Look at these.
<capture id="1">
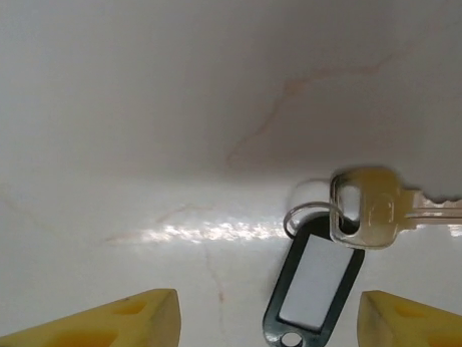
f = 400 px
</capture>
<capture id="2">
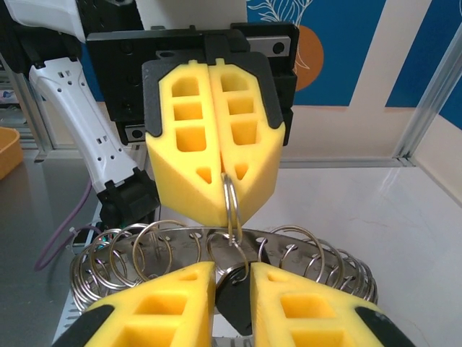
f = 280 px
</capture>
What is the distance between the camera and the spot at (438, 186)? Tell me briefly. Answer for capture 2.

Somewhere near 73.1 cm.

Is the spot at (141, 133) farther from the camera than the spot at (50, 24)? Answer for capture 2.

No.

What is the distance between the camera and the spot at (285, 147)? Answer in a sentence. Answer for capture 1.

The spot at (285, 147) sits about 11.4 cm away.

